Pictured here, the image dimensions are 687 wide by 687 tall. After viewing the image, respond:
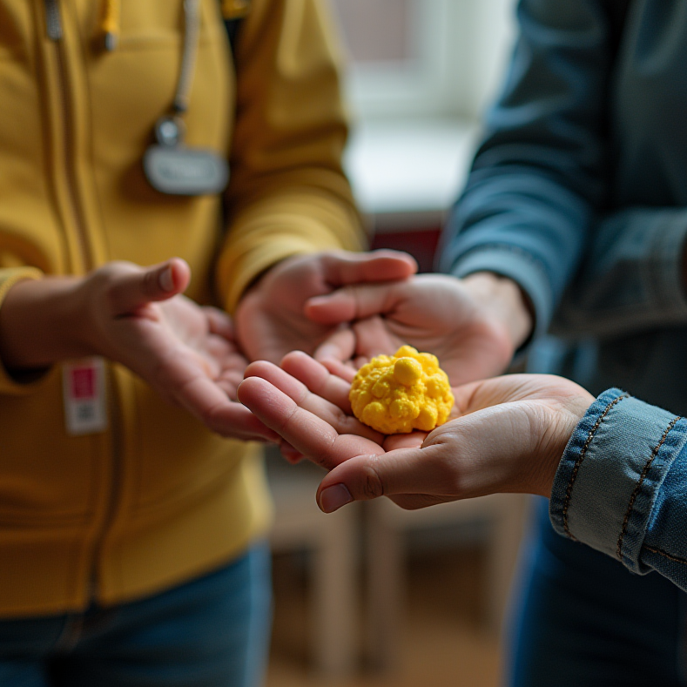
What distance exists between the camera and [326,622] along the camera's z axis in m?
2.33

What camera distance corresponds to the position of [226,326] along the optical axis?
102 cm

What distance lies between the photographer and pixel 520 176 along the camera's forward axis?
110 centimetres

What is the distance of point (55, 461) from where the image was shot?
0.93 metres

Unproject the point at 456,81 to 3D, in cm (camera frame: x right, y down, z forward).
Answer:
(36, -84, 298)

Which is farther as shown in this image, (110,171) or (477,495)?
(110,171)

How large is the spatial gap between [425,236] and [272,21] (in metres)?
1.26

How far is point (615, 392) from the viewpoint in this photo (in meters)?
0.75

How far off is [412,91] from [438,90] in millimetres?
88

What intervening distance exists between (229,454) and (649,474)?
1.67ft

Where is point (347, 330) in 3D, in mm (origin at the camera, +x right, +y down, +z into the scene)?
(5, -14, 996)

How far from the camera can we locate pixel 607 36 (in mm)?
1057

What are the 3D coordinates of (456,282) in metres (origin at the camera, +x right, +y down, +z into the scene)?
(0.12, -0.06, 0.98)

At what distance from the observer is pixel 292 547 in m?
2.69

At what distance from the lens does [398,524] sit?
2.29 m

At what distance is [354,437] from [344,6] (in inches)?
91.7

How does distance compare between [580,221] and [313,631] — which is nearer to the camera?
[580,221]

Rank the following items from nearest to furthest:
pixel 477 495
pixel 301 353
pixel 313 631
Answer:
pixel 477 495 < pixel 301 353 < pixel 313 631

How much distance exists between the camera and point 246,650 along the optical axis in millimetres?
1060

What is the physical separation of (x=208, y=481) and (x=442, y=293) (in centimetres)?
33

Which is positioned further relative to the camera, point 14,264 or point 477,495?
point 14,264

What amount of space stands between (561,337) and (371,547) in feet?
4.28

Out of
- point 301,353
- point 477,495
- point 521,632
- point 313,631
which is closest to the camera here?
point 477,495
